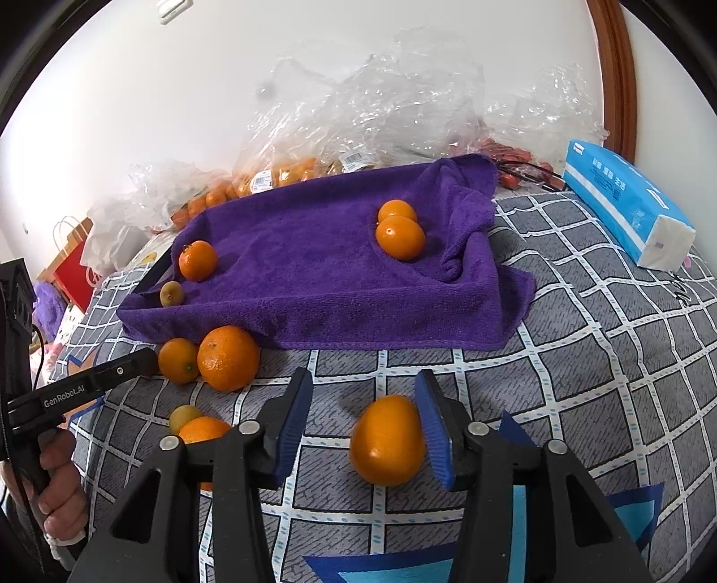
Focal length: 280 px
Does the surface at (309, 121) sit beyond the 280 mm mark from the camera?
yes
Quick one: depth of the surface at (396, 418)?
about 101 mm
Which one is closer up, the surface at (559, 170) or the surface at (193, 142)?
the surface at (559, 170)
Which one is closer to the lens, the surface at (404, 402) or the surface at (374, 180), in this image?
the surface at (404, 402)
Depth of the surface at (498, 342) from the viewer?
about 138 mm
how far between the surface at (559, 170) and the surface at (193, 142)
about 662 mm
